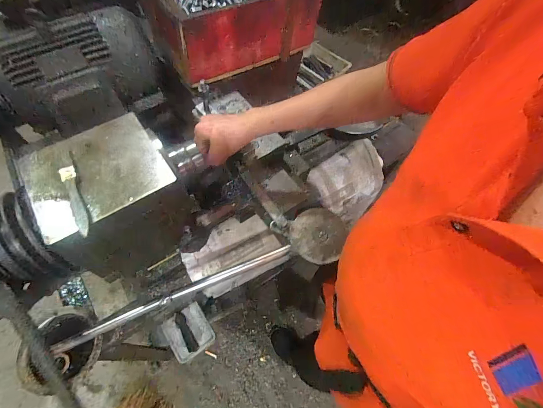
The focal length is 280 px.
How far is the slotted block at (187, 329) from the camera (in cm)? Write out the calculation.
Edges: (174, 313), (199, 355)
Real span ≈ 10.6 cm
Apparent span = √((199 − 174)² + (355 − 313)²) = 49 px
Distance from the camera = focal length × real span / apparent span = 280 × 10.6 / 49 = 60.6 cm
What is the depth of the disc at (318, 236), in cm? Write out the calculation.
Edges: (287, 236), (347, 236)
Real span ≈ 10.5 cm
Apparent span = 347 − 287 = 60 px
Distance from the camera = focal length × real span / apparent span = 280 × 10.5 / 60 = 49.0 cm
